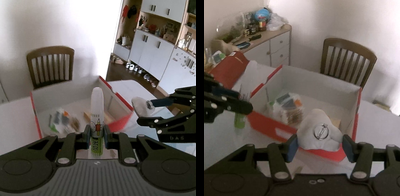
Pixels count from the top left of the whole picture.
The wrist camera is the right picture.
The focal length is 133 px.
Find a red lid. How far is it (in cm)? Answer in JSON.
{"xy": [230, 68], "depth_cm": 47.5}
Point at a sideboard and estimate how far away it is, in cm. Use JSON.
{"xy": [270, 43], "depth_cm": 86.9}
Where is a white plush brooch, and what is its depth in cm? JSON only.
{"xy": [319, 133], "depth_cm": 13.5}
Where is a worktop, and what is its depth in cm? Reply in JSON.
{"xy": [386, 127], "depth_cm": 43.9}
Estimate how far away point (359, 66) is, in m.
1.043
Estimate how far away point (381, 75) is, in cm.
106.7
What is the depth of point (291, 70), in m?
0.424
